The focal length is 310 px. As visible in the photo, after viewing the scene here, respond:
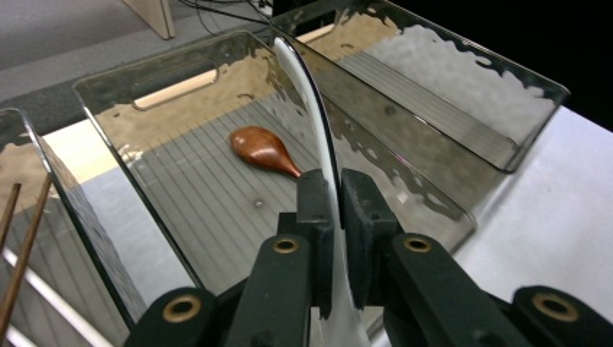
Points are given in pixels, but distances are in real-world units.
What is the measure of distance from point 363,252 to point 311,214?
0.052 feet

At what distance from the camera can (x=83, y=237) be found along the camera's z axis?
16.3 cm

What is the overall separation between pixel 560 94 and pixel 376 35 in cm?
21.5

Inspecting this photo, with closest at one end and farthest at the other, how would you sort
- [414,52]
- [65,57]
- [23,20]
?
[414,52] < [65,57] < [23,20]

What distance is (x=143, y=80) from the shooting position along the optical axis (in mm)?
266

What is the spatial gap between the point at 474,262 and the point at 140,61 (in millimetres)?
324

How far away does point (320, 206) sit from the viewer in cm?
8.3

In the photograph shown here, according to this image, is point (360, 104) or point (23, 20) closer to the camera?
point (360, 104)

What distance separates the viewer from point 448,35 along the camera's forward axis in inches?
13.60

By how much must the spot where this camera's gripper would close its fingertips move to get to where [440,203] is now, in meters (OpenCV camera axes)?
(0.079, 0.012, 0.093)

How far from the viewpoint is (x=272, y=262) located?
0.210 ft

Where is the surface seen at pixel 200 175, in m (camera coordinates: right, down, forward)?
(-0.095, 0.001, 0.281)

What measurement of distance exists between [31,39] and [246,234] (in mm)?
1810

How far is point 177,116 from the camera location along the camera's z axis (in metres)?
0.308

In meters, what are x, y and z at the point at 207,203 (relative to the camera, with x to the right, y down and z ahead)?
(-0.083, 0.025, 0.265)

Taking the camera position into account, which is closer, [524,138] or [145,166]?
[145,166]

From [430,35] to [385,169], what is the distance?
8.51 inches

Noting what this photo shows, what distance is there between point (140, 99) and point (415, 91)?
30.6 cm

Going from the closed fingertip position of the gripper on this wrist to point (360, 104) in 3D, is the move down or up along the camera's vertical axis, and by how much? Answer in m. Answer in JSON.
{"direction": "up", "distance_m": 0.070}

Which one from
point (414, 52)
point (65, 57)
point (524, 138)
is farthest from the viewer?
point (65, 57)

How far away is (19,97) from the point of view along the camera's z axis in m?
1.208

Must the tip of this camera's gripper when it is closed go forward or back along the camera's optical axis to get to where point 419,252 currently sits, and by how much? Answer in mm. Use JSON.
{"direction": "back", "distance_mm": 48}

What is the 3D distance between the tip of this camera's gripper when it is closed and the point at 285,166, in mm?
174

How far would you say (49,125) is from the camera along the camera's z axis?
3.761ft

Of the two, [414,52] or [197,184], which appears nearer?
[197,184]

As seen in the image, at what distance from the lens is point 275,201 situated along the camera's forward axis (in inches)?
10.73

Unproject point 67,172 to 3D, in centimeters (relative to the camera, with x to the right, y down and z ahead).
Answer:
(-18.4, -0.1, 23.9)
